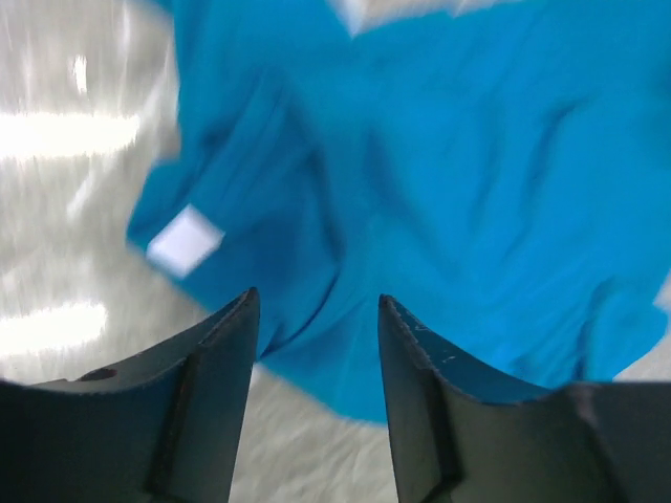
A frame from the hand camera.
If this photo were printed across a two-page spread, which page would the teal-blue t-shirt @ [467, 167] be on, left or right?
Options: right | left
right
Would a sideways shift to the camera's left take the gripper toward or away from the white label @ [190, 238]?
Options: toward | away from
toward
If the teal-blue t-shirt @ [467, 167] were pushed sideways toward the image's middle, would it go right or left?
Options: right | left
left
